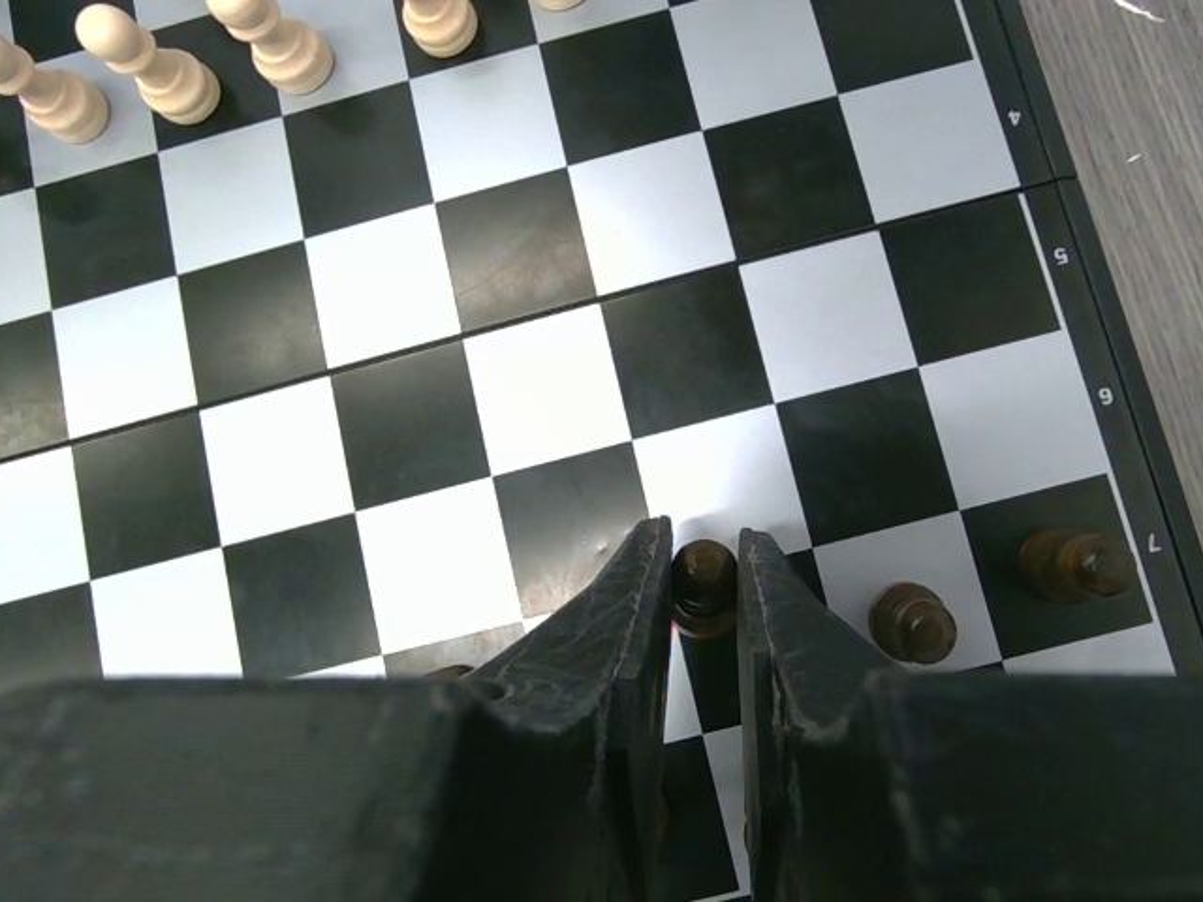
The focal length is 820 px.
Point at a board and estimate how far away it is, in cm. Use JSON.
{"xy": [656, 262], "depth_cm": 18.0}
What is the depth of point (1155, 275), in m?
0.19
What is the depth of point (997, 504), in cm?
16.9
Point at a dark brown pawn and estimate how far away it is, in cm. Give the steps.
Pixel: (1076, 564)
Edge pixels: (1078, 532), (1078, 602)
Apparent size = 602 − 532 = 70 px
Actual size ≈ 1.3 cm
Depth = focal length × actual size ÷ apparent size = 820 × 1.3 ÷ 70 = 15.2 cm
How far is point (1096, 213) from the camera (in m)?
0.19
